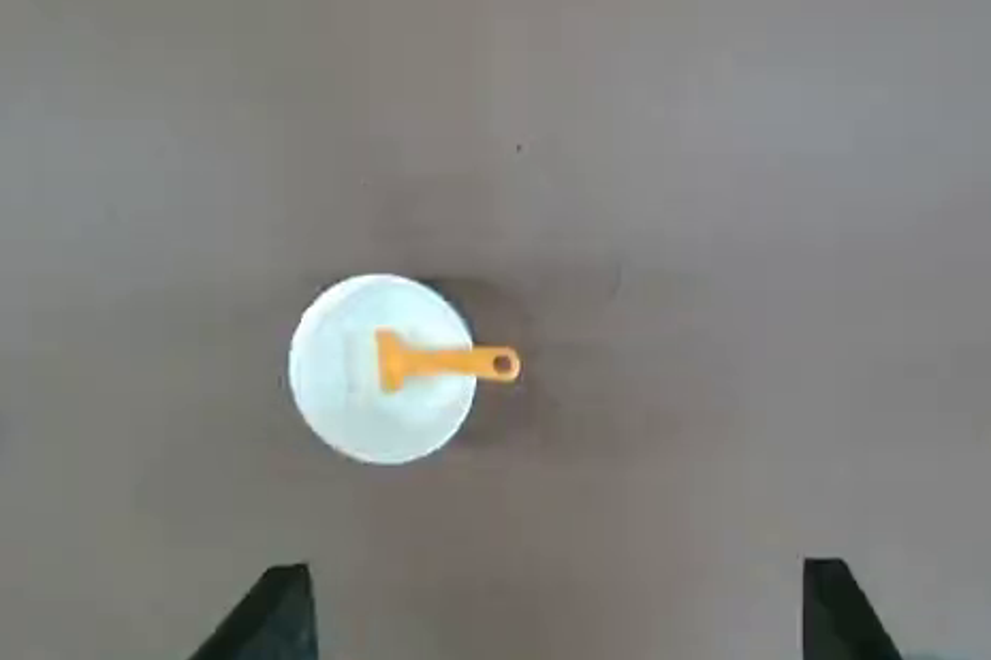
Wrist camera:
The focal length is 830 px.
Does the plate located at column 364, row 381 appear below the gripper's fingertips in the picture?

No.

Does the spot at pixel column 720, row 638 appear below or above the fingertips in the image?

Below.

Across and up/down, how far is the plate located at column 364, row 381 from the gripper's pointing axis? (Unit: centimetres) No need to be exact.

16 cm left / 6 cm down.

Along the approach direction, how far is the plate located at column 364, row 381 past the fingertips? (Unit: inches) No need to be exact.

Approximately 15 in.

